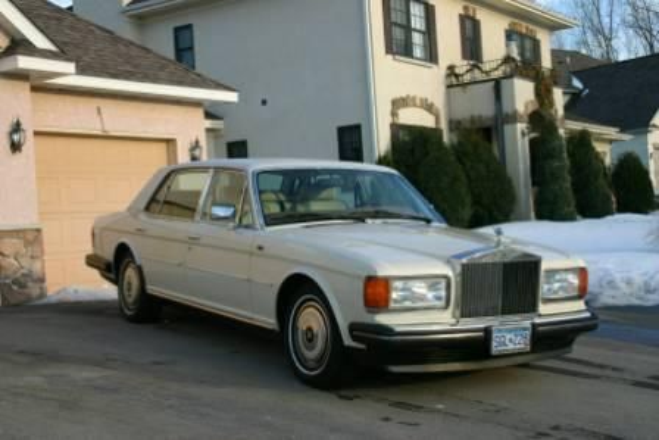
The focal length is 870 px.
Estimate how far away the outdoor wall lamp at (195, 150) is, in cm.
1360.9
